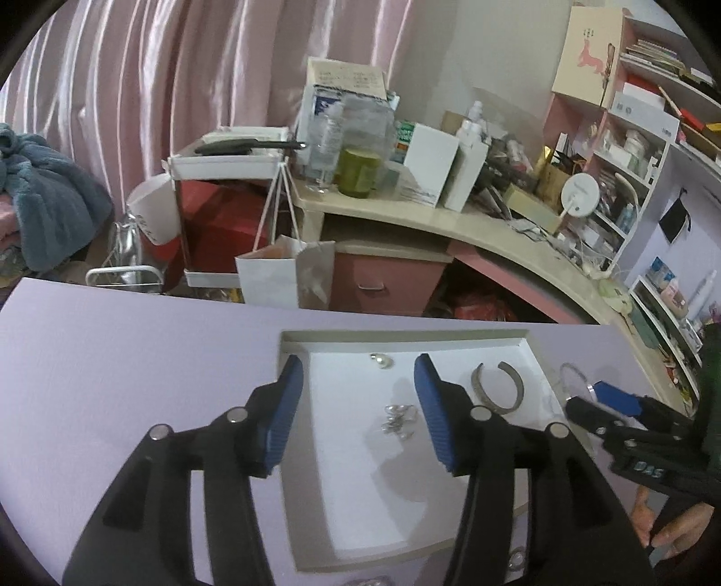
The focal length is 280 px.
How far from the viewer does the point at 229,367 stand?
0.697ft

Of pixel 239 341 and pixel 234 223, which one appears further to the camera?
pixel 234 223

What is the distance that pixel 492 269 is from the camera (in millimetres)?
623

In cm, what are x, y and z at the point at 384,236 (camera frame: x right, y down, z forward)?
(5.9, -13.6, 64.4)

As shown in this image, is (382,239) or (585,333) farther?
(382,239)

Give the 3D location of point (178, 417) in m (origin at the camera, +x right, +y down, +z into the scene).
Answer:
(-0.140, 0.095, 0.166)

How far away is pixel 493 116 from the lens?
745 millimetres

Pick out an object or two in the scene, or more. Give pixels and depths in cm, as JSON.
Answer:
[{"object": "cuff", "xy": [498, 386], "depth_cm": 25.8}, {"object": "tray", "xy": [406, 336], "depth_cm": 26.2}]

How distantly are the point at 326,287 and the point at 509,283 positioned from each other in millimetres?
446

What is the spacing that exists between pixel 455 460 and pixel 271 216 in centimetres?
49.8

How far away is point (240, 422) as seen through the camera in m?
0.070

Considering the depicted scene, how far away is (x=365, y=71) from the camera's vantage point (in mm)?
519

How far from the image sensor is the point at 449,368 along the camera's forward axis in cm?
26.5

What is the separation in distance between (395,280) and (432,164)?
0.299m

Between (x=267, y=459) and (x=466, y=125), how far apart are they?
3.092ft

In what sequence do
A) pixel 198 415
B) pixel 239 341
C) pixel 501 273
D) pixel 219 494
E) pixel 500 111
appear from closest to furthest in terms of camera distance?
pixel 219 494 < pixel 198 415 < pixel 239 341 < pixel 501 273 < pixel 500 111

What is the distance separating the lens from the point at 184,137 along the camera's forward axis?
0.602 m

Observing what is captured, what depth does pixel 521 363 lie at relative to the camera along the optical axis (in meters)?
0.290
